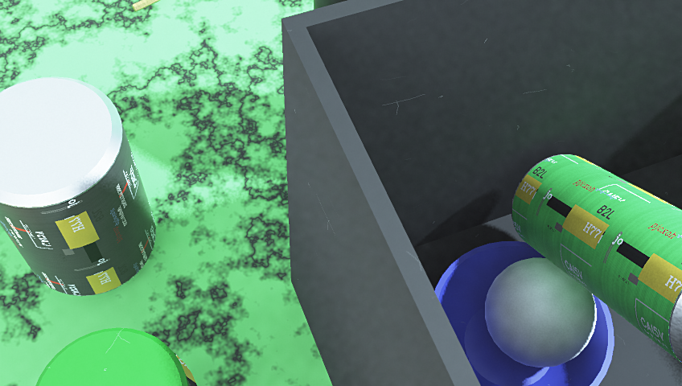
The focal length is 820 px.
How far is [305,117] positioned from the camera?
0.292m

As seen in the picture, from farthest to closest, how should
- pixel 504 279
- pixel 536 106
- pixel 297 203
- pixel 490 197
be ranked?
pixel 490 197 > pixel 504 279 > pixel 536 106 > pixel 297 203

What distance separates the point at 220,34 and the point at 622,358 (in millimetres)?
329

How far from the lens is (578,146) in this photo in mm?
449

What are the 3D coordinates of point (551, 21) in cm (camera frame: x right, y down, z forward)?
(8.6, -7.0, 33.3)

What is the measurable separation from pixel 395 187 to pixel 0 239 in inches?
9.37

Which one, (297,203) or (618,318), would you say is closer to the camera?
(297,203)

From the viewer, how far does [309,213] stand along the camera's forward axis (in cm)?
34.5

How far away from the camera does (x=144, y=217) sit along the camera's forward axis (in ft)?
1.457

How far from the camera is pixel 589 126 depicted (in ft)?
1.418

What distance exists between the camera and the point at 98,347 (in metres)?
0.311

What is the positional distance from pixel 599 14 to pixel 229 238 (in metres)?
0.245

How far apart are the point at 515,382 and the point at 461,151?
132mm

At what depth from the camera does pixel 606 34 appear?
1.178ft

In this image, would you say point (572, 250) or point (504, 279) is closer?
point (572, 250)

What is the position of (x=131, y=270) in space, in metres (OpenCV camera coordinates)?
(-0.117, 0.043, 0.456)

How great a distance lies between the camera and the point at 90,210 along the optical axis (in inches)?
15.22
